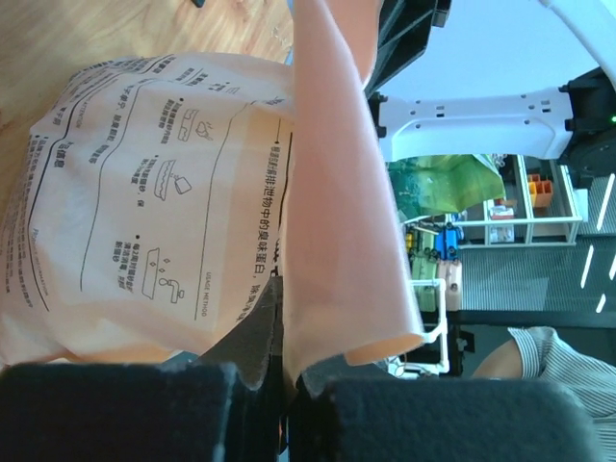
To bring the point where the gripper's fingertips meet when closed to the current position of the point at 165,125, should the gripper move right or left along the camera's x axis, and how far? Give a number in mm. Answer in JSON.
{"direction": "left", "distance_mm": 59}

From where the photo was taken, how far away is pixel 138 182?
18.3 cm

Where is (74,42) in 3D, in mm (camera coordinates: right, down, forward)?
(-162, -131, 281)

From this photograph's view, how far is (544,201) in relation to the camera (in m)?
3.903

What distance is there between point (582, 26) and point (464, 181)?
0.546 m

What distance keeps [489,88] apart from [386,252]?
78.3 centimetres

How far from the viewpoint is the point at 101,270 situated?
179 mm

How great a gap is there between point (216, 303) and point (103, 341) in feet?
0.209

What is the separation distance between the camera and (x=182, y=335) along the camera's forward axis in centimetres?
17.9

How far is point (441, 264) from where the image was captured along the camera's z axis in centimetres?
412.7

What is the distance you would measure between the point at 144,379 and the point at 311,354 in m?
0.051

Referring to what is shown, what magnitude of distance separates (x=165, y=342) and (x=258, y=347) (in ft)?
0.392

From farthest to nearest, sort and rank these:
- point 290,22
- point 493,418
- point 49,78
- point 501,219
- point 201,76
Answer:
point 501,219, point 290,22, point 49,78, point 201,76, point 493,418

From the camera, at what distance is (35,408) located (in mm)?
30

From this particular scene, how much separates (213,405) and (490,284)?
4340mm

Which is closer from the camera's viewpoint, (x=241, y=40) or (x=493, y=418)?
(x=493, y=418)

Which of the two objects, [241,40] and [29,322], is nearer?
[29,322]

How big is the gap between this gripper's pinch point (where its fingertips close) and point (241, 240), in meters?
0.035

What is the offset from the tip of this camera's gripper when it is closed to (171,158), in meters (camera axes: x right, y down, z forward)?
(-0.053, -0.052, 0.037)

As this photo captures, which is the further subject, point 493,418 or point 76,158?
point 76,158

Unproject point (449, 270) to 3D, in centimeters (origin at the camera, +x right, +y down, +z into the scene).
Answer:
(136.4, 38.8, 409.9)

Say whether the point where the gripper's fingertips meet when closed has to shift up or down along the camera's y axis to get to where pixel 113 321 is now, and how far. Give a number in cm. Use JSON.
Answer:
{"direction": "down", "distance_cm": 2.3}

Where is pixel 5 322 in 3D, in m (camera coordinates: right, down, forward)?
(-0.149, 0.045, 0.196)

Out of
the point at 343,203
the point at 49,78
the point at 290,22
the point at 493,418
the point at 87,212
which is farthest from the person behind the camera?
the point at 290,22

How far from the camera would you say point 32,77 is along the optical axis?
9.84 inches

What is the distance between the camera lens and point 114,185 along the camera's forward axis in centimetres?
18.3

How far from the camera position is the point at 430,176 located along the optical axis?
878 mm
